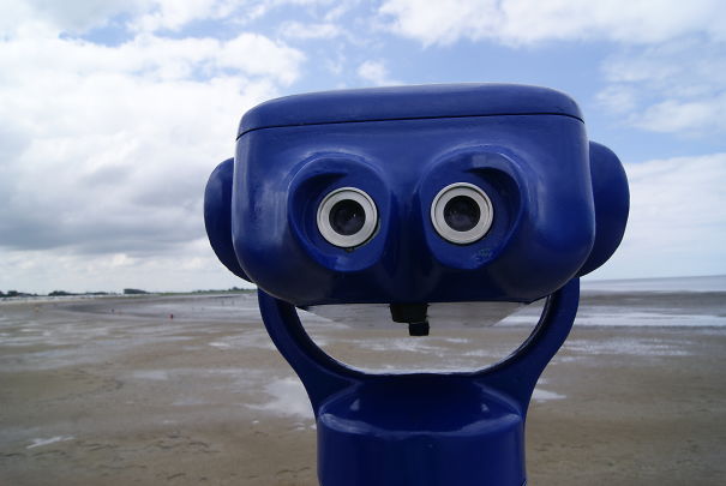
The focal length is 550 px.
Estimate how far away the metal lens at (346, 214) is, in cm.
31.6
